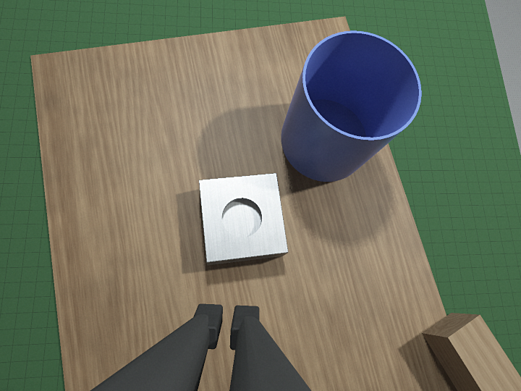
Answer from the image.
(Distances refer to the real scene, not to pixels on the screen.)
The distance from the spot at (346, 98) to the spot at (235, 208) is 15.6 cm.
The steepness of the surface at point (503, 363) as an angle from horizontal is 0 deg.
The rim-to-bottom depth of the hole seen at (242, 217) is 0.8 cm.
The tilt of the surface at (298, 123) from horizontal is 89 deg.
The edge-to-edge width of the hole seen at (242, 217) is 3.4 cm.
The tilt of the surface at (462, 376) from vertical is 0 deg.
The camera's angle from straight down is 17 deg.
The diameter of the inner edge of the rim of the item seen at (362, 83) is 8.6 cm.
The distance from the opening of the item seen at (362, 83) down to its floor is 9.7 cm.
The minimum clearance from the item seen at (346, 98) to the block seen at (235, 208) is 2.6 cm.
